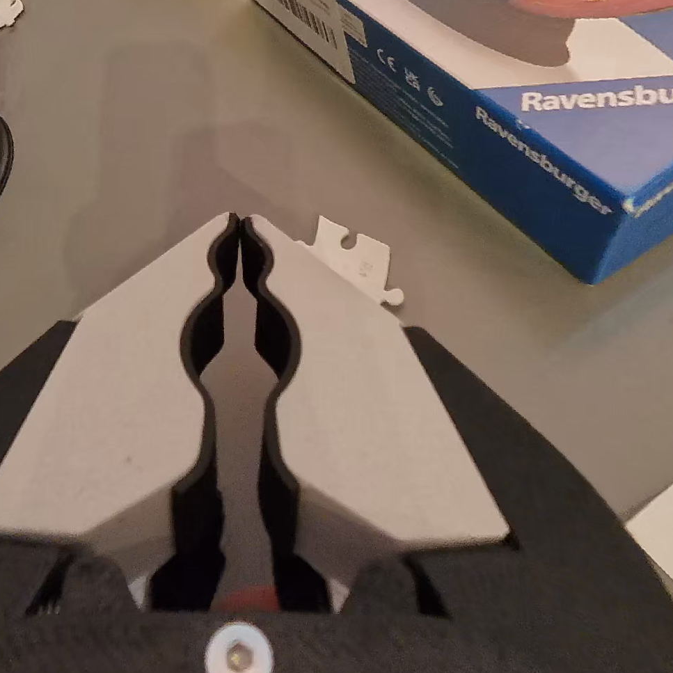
From where the picture was taken, the surface at (634, 51) is about 144 mm away.
The z-distance from the camera to the surface at (31, 512) is 63 mm.
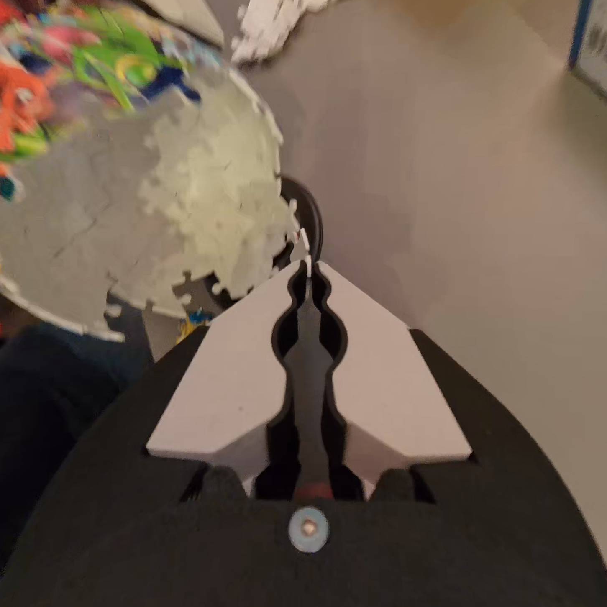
From where the picture was taken, the surface at (200, 445) is about 66 mm away.
The z-distance from the camera to the surface at (108, 401) is 263 mm.
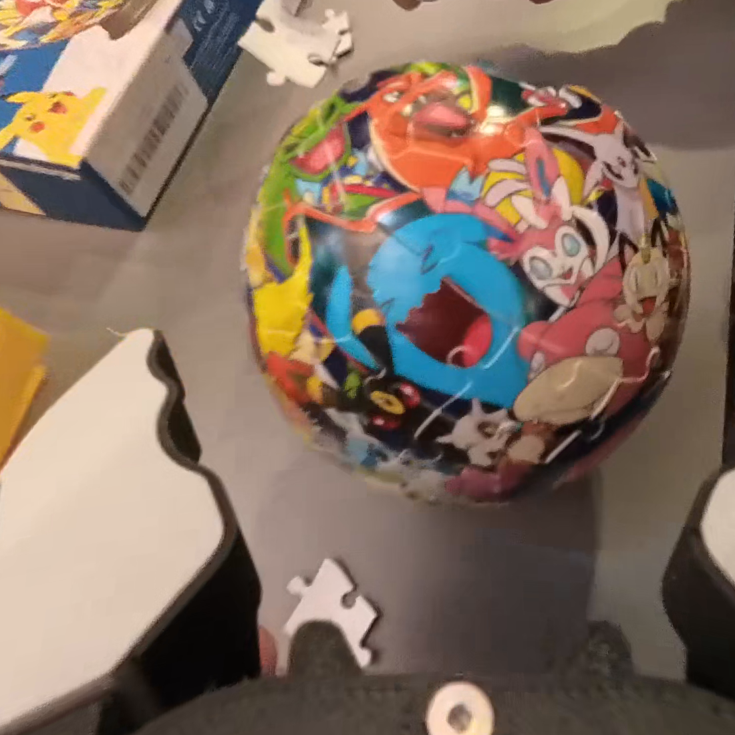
From where the picture was taken, the surface at (435, 150) is about 104 mm away.
The z-distance from the camera to the surface at (701, 230) is 223 mm.
